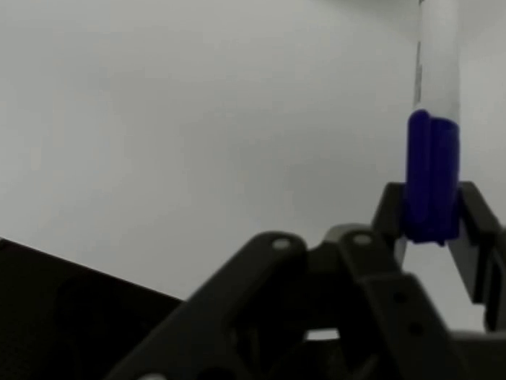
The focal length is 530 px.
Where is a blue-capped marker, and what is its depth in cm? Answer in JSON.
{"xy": [431, 188], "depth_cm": 15.6}
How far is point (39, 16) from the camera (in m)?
0.378
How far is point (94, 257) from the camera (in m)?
0.447
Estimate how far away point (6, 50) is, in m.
0.390
